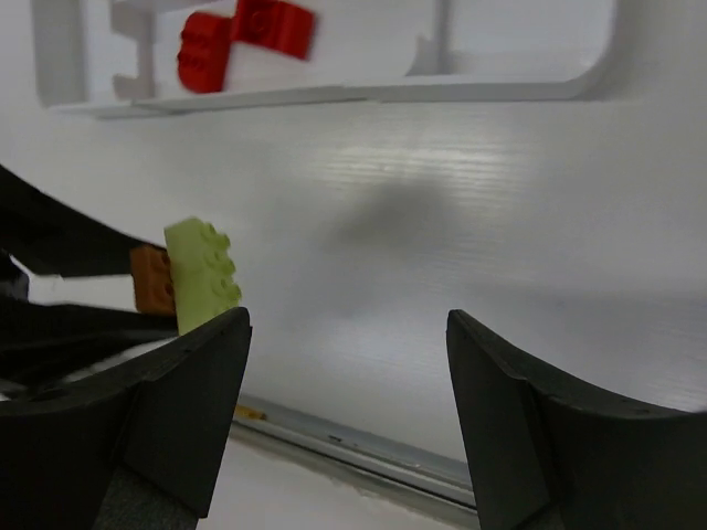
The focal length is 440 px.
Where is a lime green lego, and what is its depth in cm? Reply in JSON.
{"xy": [202, 267], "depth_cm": 21.8}
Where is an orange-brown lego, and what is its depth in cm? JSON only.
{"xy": [150, 276], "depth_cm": 20.6}
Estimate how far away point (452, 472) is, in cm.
30.0
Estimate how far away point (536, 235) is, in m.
0.252
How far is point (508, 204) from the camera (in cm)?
25.7
